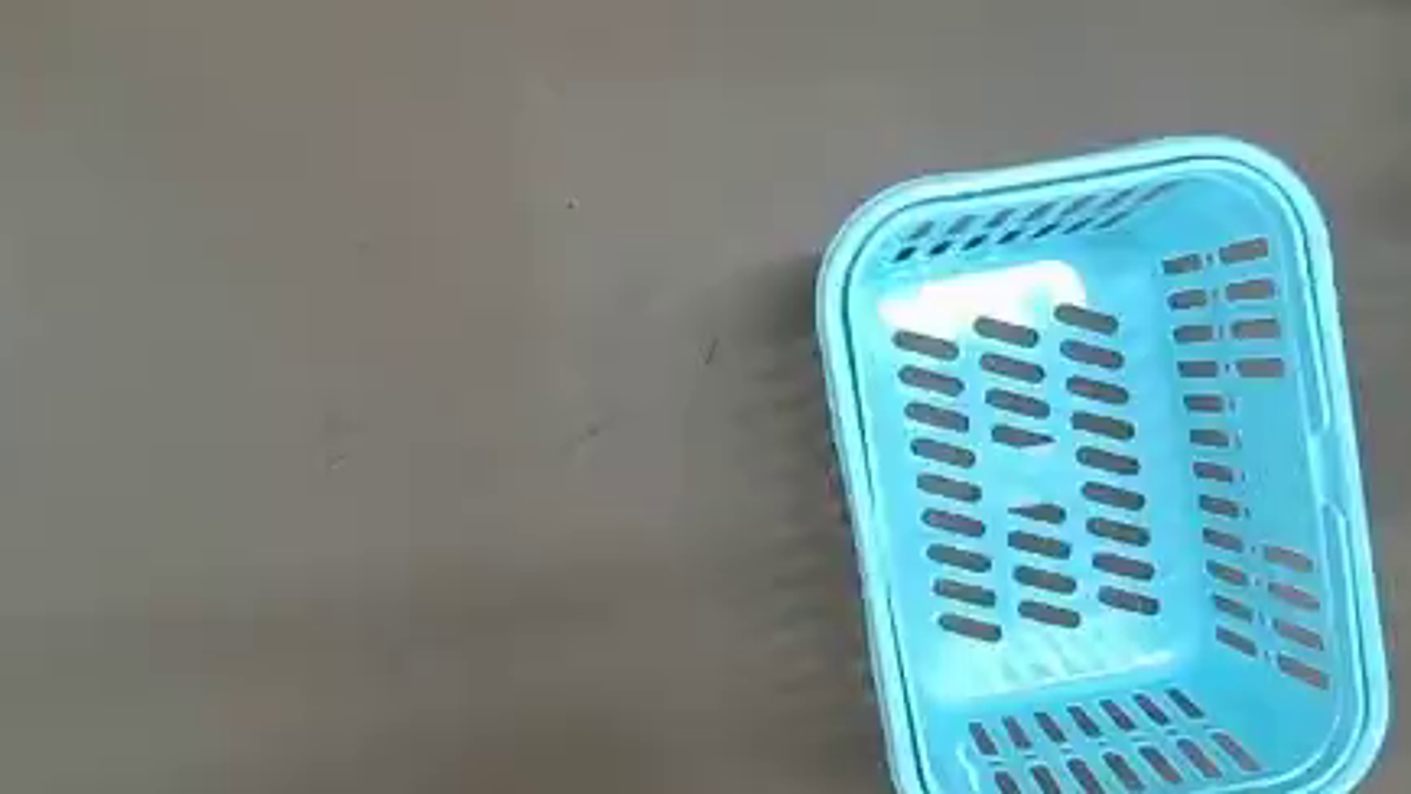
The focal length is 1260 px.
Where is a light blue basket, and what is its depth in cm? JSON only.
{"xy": [1087, 353], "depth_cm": 63.5}
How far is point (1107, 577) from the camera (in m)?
0.643
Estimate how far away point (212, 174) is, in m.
0.623
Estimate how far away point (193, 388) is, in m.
0.629
